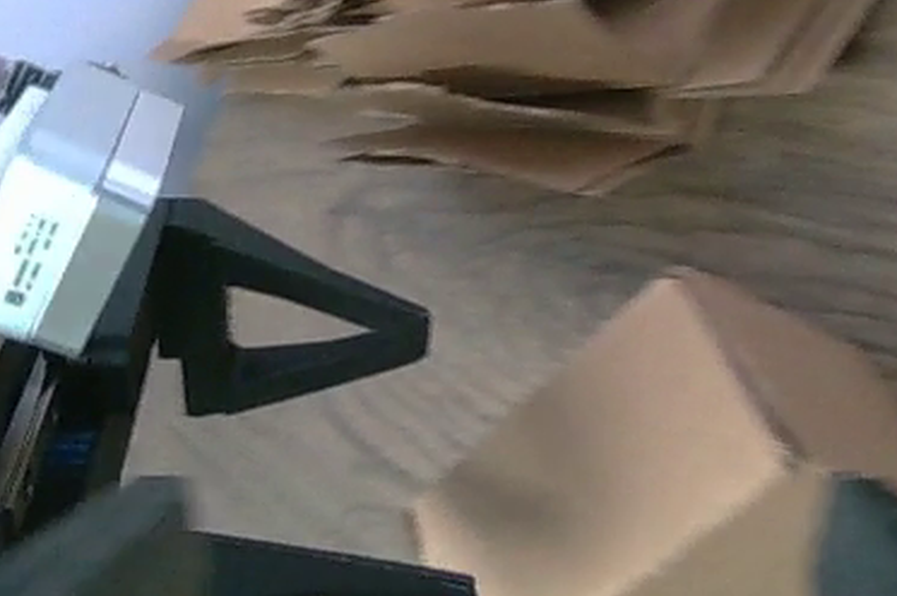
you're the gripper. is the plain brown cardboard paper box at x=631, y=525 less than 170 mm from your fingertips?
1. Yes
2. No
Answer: 1
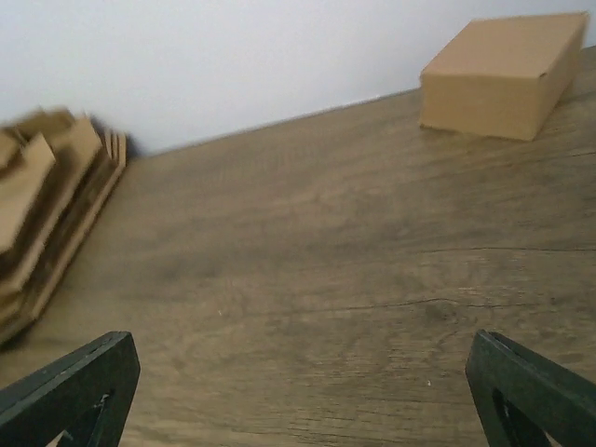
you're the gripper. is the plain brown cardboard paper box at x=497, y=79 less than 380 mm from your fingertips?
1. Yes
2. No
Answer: 1
